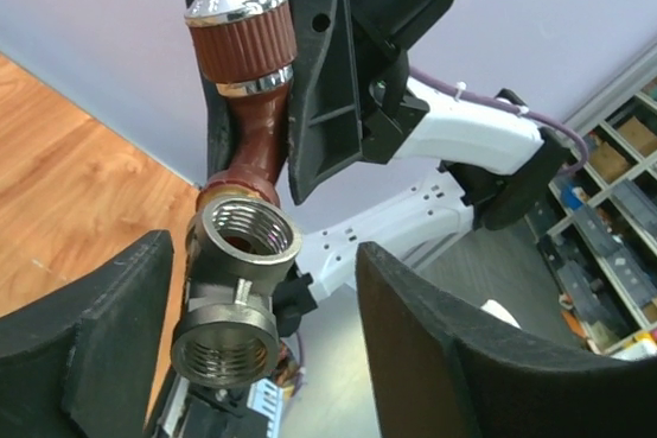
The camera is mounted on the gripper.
Fingertips to the grey fitting at (233, 306), what's the distance?
Answer: 3 centimetres
